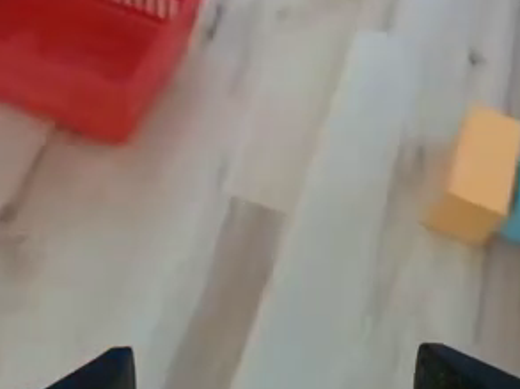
**2 inches wide hole, the orange block located at <467, 214> pass or not
Answer yes or no.**
yes

**Give the depth of the orange block located at <467, 214> relative to the camera. Report lengths in inches. A rough figure will do. Leave out the unit.**
11

**What size is the orange block located at <467, 214> along its longest edge? Report lengths in inches. A rough figure will do. Leave out the unit.**
3

